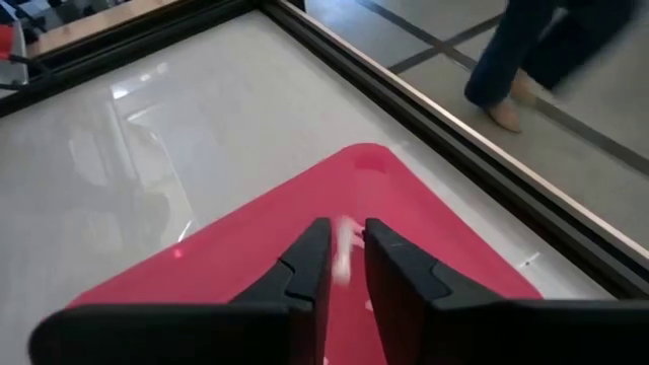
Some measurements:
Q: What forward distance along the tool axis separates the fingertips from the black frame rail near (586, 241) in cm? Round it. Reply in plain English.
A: The black frame rail near (586, 241) is 7 centimeters ahead.
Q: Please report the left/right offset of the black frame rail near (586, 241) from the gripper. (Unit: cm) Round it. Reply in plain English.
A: 14 centimeters to the right, more or less.
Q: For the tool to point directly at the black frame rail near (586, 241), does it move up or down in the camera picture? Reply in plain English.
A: The answer is down.
